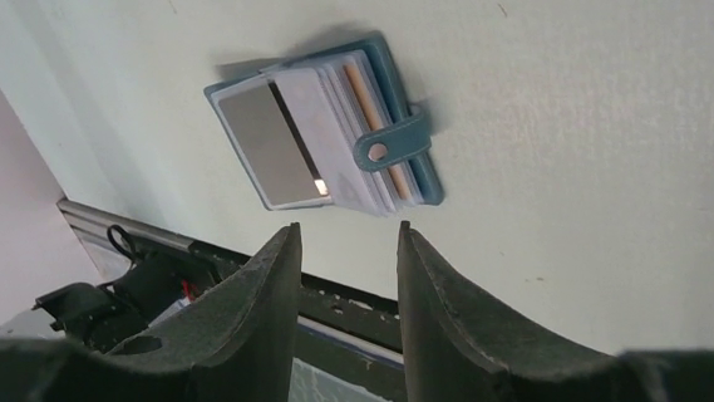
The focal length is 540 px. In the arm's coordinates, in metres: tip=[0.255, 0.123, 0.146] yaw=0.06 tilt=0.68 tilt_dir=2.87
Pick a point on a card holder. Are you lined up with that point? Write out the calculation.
Card holder: pixel (325, 138)
Going straight down, the gripper lands at: (540, 53)
Error right in the image ≈ -0.106 m
Error up in the image ≈ -0.081 m
Image right, in the arm's axes = (cos(yaw), sin(yaw)) = (cos(0.06), sin(0.06)) = (0.998, 0.060)
Image up, in the arm's axes = (-sin(yaw), cos(yaw)) = (-0.060, 0.998)
Move = error right × image right + error up × image up = -0.106 × (0.998, 0.060) + (-0.081) × (-0.060, 0.998) = (-0.101, -0.087) m
Target = tip + move = (0.255, 0.123) + (-0.101, -0.087) = (0.154, 0.036) m
Distance to move = √((-0.101)² + (-0.087)²) = 0.133 m
Lined up (within 0.02 m)? 0.133 ≥ 0.02, so no
